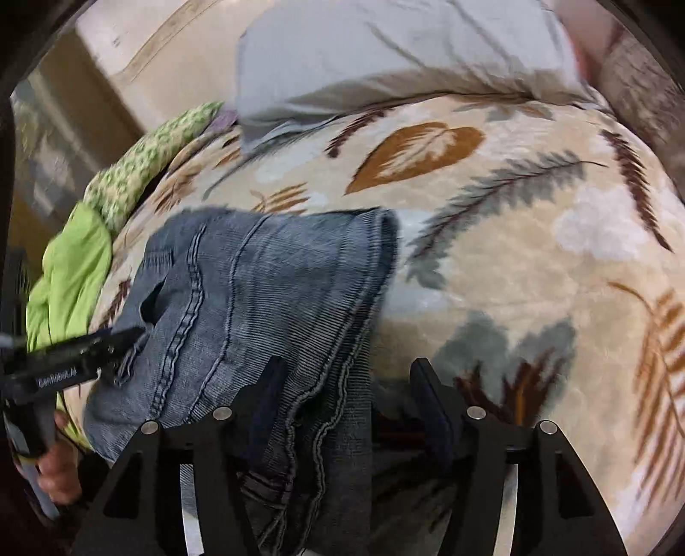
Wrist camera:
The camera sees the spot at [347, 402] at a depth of 100 mm.
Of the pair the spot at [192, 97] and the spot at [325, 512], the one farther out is the spot at [192, 97].
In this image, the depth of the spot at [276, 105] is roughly 340 mm.
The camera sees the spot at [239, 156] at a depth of 418 mm.
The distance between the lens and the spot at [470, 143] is 229 mm.
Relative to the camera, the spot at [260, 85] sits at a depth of 332 mm.
